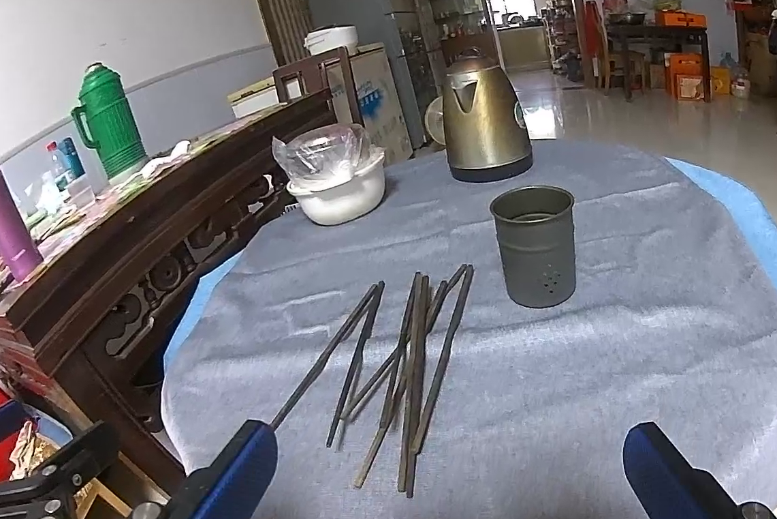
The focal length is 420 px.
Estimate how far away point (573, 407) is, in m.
0.304
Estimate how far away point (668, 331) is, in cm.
33.8
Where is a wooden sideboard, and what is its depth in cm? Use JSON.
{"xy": [139, 279], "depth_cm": 50.8}
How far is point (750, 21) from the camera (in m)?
2.881
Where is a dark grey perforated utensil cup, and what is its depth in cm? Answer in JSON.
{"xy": [525, 236], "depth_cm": 35.9}
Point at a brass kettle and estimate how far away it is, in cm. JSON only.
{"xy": [487, 140], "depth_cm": 65.1}
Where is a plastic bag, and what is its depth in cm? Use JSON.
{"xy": [321, 159], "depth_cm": 61.2}
